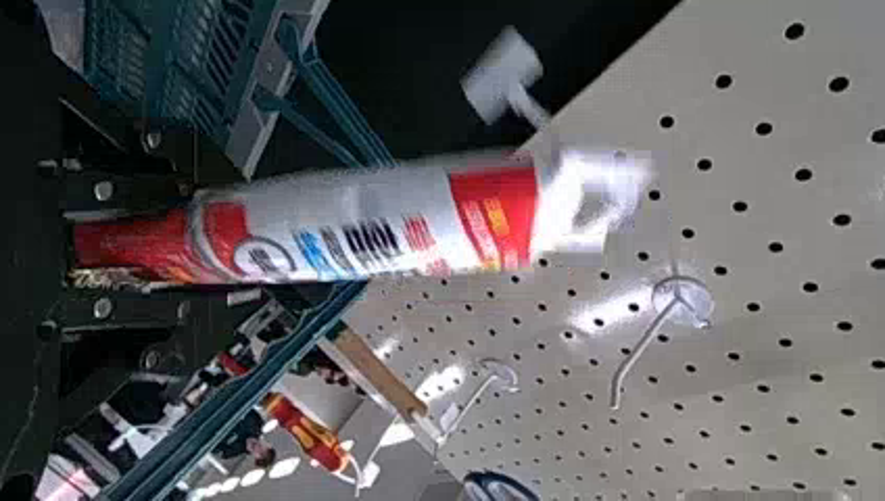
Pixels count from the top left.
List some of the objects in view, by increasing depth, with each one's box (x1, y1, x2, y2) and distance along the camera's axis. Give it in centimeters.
- white pegboard: [346, 0, 885, 501]; 20.7 cm
- metal pegboard hook: [609, 276, 714, 409]; 27.0 cm

